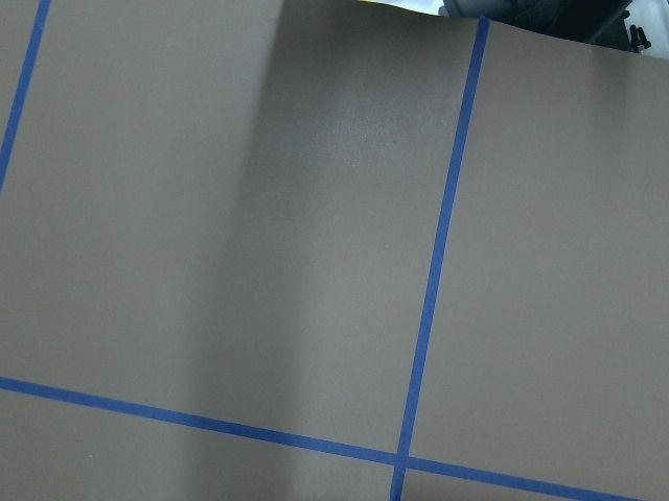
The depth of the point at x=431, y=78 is 443 millimeters.
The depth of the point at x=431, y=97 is 441 millimeters.
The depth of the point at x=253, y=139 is 437 millimeters.
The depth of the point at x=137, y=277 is 428 millimeters.
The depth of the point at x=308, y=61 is 443 millimeters.
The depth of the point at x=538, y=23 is 504 millimeters.
